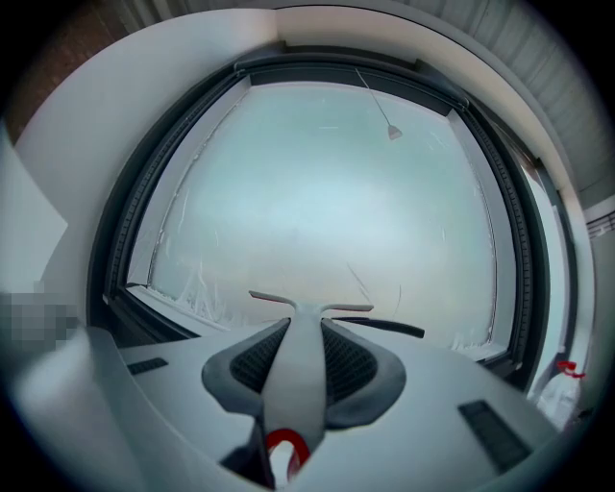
Depth reading at the spot at (226, 256)? Measure in inches.
8.4 inches
Depth reading at the spot at (370, 226)? Measure in inches.
8.4 inches
Depth reading at the spot at (255, 239)? Measure in inches.
8.6 inches
